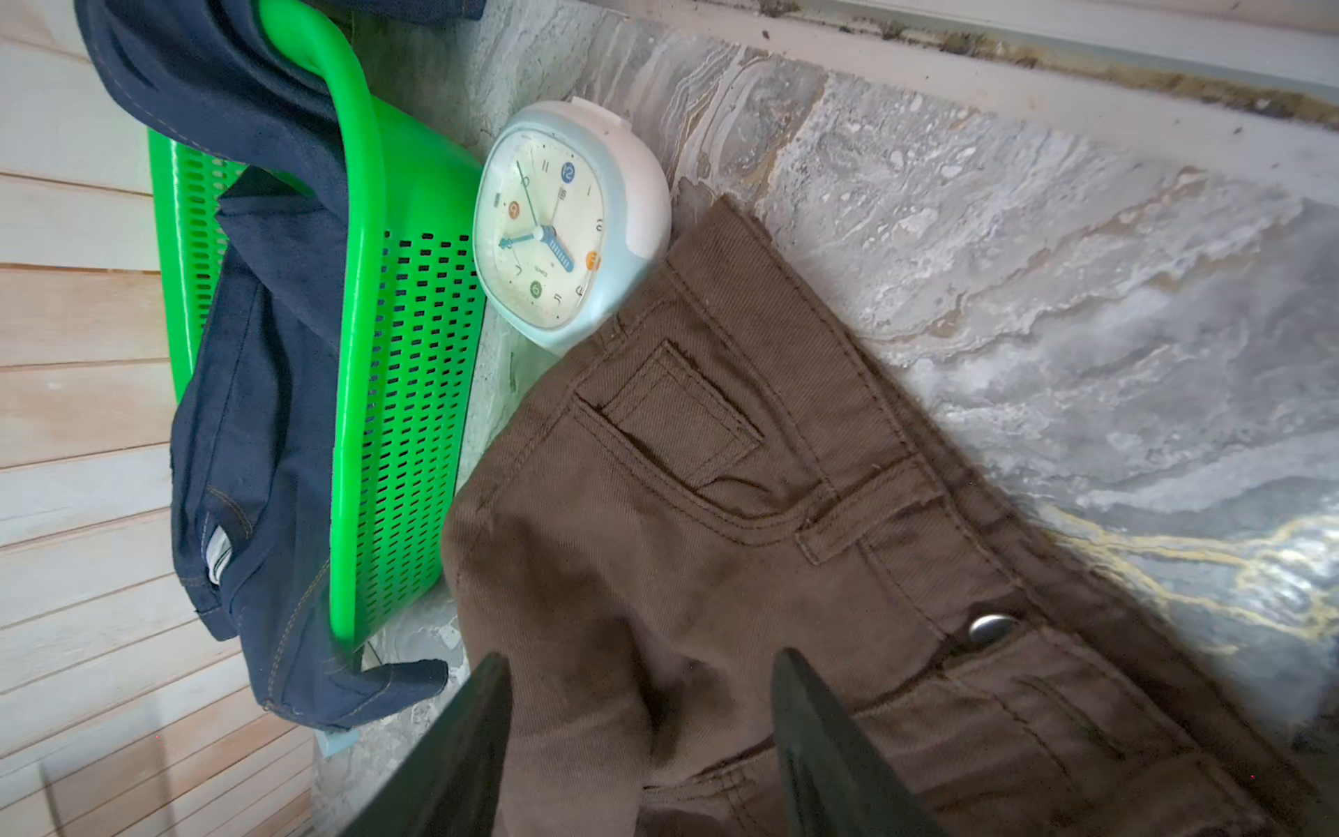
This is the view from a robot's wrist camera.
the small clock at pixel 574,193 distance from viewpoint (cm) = 19
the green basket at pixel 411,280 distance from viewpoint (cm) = 23
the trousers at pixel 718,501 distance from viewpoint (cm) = 20
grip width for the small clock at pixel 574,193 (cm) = 9
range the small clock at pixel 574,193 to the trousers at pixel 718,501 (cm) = 14
